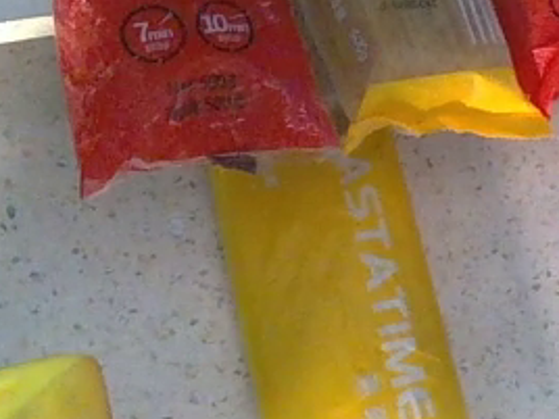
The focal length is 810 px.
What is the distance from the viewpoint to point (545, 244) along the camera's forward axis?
39.0 centimetres

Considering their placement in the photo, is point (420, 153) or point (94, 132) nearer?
point (94, 132)

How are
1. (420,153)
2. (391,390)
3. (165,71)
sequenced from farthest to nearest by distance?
(420,153), (391,390), (165,71)

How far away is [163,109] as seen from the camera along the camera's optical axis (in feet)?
0.892

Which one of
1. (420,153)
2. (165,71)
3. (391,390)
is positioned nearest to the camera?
(165,71)

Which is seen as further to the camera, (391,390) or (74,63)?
(391,390)

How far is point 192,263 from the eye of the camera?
1.161 feet

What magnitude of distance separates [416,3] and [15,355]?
20.1 centimetres

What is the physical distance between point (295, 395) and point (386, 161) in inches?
4.18

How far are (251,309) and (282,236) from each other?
3.1 centimetres

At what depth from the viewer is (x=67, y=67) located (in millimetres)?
286

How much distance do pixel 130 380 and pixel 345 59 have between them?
0.489 feet

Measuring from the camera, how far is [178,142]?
276 millimetres

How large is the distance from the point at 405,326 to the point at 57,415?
0.258m

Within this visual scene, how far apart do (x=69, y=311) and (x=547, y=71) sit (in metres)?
0.213

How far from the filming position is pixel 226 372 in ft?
1.127

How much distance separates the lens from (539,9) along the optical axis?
1.066 ft

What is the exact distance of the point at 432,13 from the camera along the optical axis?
0.302 m

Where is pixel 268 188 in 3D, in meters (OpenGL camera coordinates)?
(-0.004, 0.009, -0.347)

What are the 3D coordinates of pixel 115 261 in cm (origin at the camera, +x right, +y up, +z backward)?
(-6.5, -2.0, -34.8)

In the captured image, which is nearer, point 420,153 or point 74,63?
point 74,63

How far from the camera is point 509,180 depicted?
397 mm

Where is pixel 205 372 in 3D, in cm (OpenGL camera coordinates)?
(-2.8, -6.4, -34.2)
